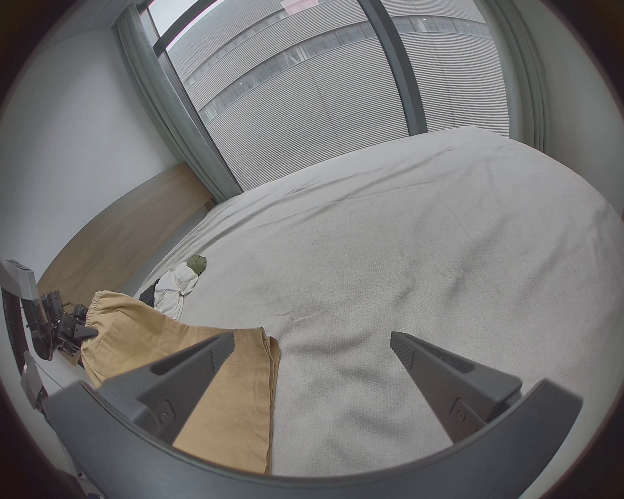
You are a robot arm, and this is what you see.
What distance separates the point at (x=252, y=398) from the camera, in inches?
About 6.0in from the camera.
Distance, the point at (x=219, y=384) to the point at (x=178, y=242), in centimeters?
Straight line: 119.1cm.
